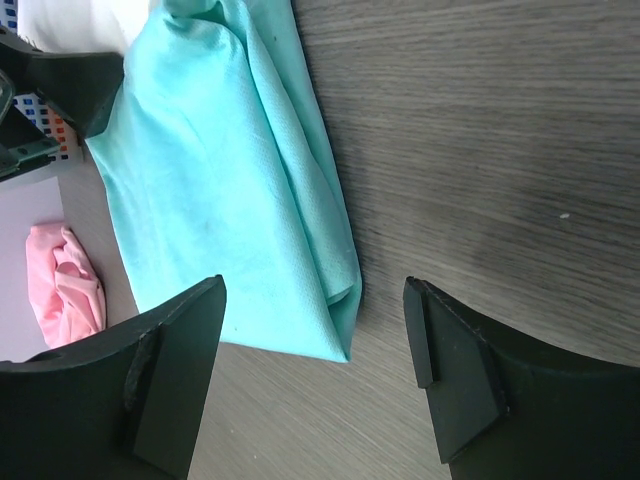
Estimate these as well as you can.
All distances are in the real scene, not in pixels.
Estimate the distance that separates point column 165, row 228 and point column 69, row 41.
That's roughly 161 millimetres.
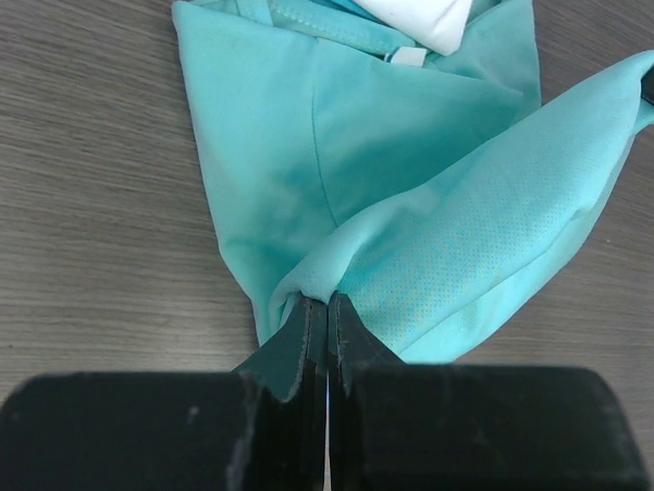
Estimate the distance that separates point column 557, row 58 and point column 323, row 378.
That's roughly 321 millimetres.
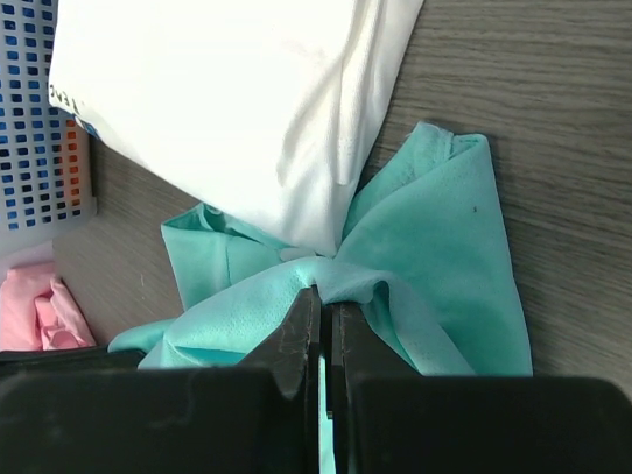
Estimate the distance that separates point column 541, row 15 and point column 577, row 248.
That's roughly 80 millimetres.
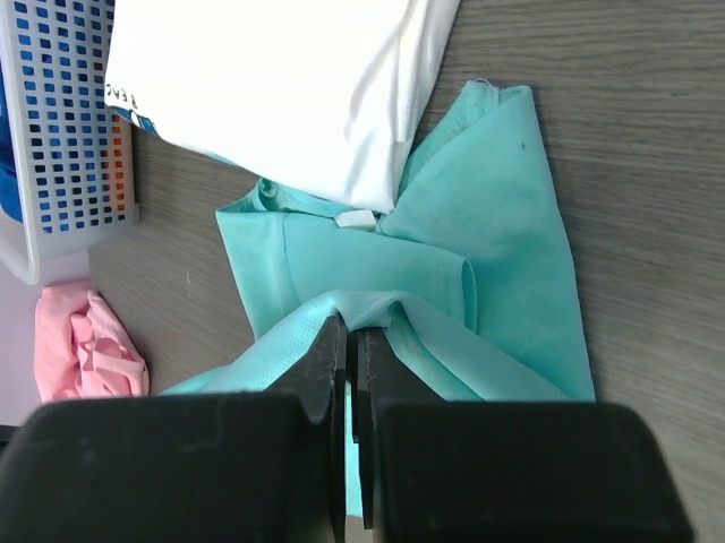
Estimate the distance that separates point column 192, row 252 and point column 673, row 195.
That's roughly 359 millimetres.
